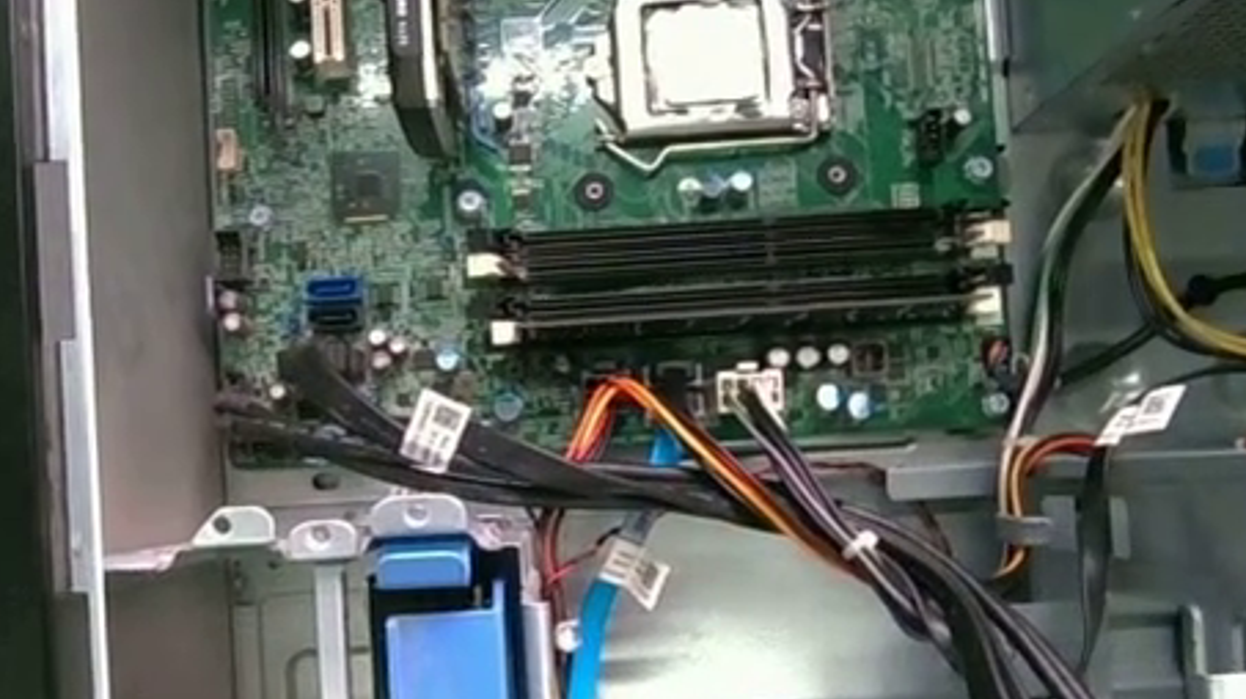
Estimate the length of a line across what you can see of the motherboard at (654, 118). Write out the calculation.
True span ≈ 24.2 cm
Opposite edges: (213, 118), (991, 118)
Apparent span = 991 - 213 = 778 px
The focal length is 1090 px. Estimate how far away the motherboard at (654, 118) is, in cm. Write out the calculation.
Distance from the camera = focal length * true span / apparent span = 1090 * 24.2 / 778 = 33.9 cm
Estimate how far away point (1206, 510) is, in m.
0.24
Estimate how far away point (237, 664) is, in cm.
35.3
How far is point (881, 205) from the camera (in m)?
0.33
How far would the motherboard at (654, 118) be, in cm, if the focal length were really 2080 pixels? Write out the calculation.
Distance from the camera = focal length * true span / apparent span = 2080 * 24.2 / 778 = 64.7 cm
